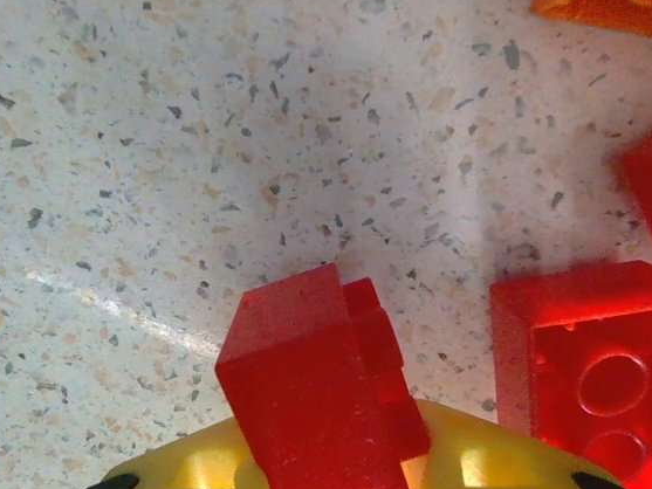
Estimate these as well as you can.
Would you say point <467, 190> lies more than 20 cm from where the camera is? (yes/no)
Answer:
No.
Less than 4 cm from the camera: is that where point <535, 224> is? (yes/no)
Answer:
No.
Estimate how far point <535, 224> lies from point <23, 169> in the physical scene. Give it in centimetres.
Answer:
~10.1 cm.
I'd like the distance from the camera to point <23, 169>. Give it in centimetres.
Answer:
~9.0 cm.
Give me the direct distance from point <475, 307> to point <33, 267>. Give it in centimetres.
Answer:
~9.2 cm.
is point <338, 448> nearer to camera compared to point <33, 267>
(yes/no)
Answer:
Yes.
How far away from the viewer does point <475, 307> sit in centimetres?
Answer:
~9.6 cm.
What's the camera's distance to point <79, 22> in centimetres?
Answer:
~8.3 cm.
